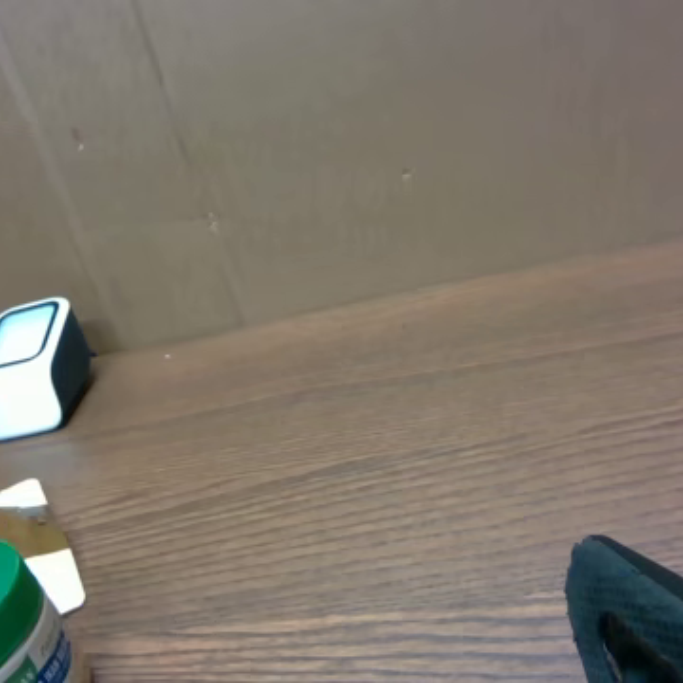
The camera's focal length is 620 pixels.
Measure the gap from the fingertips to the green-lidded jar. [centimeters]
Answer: About 21.3 cm.
